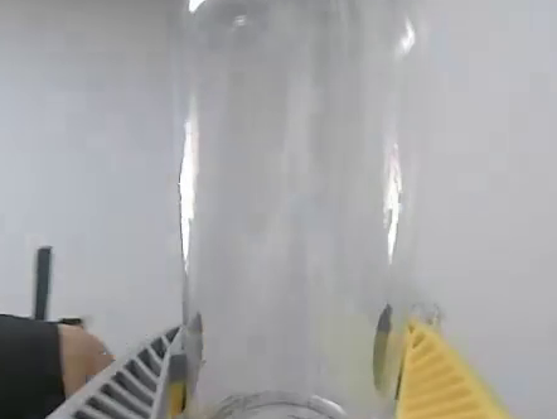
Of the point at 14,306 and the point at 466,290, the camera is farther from the point at 14,306.
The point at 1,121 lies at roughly 206 centimeters from the camera.
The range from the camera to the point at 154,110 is 205 centimeters.
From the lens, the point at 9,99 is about 207 centimeters away.
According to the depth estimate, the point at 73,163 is 203 centimeters from the camera.
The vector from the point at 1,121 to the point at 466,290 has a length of 178 centimeters.
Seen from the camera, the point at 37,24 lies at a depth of 211 centimeters.
